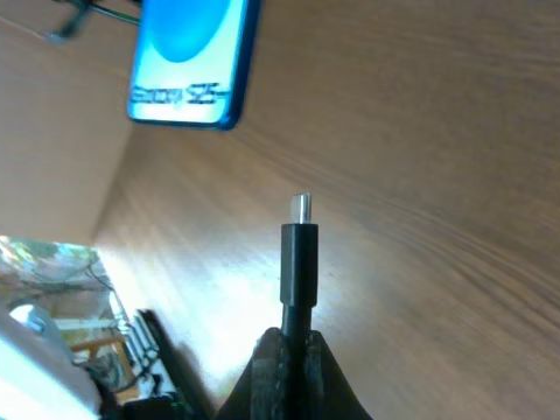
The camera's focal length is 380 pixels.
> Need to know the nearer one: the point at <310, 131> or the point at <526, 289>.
The point at <526, 289>
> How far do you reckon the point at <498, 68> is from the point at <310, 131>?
Roughly 20.9cm
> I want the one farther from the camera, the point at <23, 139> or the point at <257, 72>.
The point at <23, 139>
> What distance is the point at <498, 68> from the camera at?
Roughly 30.4cm
